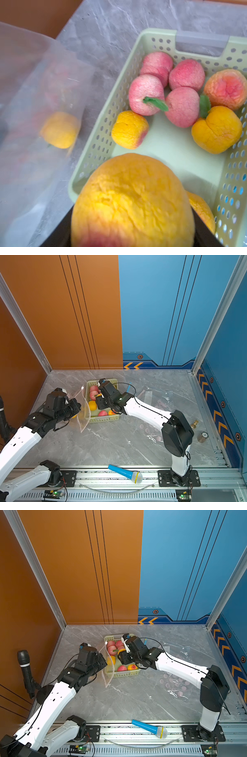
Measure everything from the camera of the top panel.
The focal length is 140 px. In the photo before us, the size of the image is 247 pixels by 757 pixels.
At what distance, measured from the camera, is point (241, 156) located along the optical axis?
177mm

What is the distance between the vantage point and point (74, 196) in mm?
201

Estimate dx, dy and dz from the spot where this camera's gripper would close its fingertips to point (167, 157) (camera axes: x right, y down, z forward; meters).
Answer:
(0.074, 0.008, 0.152)

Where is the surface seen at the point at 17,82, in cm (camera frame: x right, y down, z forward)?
(-32.5, -11.8, 44.9)

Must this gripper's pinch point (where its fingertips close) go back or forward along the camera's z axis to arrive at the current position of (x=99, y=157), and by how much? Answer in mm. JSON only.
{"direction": "forward", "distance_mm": 155}

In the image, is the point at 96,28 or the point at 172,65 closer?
the point at 172,65

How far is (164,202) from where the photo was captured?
0.203 feet

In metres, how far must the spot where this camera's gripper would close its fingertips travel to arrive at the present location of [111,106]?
0.16

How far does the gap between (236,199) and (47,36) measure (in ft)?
2.03

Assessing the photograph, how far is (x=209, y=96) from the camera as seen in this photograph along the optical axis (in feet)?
0.71

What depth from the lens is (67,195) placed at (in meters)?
0.29

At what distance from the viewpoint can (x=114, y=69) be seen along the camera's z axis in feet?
1.16

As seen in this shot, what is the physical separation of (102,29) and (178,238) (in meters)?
0.48

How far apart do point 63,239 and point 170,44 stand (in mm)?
283

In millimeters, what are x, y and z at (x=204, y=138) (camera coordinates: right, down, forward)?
(119, 21, 198)

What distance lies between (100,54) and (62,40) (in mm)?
169

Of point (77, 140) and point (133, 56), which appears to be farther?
point (77, 140)

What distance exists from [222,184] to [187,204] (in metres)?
0.18

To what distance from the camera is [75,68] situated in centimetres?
40.1

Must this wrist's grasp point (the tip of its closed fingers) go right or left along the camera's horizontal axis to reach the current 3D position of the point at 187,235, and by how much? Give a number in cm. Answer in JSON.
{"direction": "right", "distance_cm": 2.1}

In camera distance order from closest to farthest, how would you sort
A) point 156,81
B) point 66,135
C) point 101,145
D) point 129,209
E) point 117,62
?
point 129,209 → point 156,81 → point 101,145 → point 66,135 → point 117,62

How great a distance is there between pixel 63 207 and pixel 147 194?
0.05m

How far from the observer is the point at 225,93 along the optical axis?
0.20 m

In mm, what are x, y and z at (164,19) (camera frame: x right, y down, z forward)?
(109, -255, 352)

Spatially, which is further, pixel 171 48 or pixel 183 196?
pixel 171 48

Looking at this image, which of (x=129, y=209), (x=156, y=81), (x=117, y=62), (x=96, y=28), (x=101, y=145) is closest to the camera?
(x=129, y=209)

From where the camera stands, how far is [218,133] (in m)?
0.19
